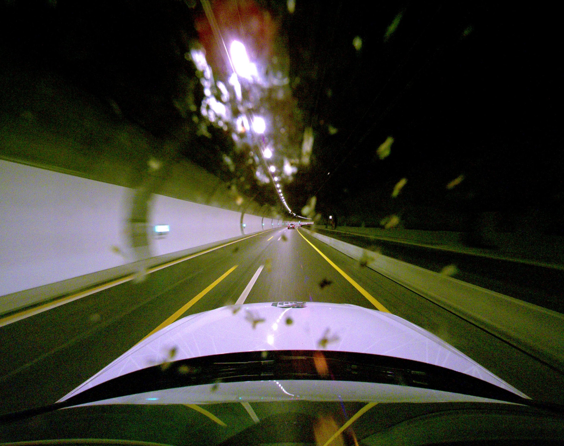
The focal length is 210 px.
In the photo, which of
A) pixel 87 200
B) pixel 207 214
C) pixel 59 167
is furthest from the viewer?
pixel 207 214

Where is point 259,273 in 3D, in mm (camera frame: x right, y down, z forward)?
(-818, 1592, 6567)

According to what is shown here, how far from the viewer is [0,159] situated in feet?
15.4

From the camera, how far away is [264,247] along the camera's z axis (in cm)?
1343

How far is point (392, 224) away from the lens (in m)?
20.8

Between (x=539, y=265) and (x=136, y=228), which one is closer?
(x=539, y=265)

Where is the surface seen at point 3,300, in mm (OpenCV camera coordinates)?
(-5851, 1612, 4373)

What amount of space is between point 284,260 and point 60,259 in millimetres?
6888

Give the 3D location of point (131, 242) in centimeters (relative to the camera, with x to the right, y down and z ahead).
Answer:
(-647, 85, 881)

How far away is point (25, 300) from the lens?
4.32 meters

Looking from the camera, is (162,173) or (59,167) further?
(162,173)

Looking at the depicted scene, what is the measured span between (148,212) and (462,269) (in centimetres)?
1258

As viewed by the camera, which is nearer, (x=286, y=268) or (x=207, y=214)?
(x=286, y=268)

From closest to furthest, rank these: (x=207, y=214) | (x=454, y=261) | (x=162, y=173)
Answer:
(x=454, y=261), (x=162, y=173), (x=207, y=214)

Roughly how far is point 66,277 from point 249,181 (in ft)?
57.0

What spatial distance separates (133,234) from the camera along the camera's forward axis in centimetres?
902

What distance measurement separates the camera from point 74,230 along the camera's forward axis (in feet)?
21.5

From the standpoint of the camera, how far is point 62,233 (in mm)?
6157

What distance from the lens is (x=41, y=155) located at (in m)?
5.33

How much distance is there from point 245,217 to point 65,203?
25.2 m

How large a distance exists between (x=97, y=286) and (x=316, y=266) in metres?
6.17

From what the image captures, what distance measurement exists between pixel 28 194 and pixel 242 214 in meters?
23.4

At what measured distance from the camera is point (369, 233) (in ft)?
84.6
